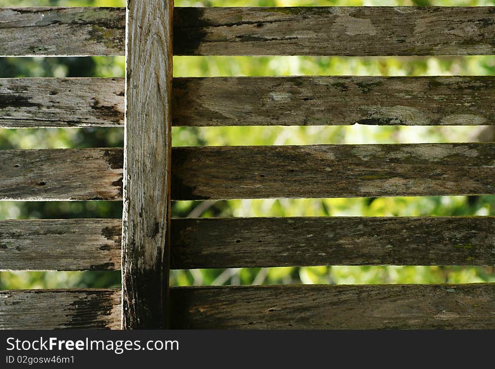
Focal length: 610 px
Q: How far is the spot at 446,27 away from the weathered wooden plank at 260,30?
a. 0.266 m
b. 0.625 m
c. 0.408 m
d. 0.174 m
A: a
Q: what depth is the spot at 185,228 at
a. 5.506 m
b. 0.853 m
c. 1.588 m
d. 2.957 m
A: b
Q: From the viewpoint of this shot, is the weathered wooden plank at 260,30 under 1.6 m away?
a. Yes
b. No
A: a
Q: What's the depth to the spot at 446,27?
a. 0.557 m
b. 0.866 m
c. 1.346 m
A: b
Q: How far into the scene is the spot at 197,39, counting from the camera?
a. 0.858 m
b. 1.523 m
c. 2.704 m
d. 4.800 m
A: a
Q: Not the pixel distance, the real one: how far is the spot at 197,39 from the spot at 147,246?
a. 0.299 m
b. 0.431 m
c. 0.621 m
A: a
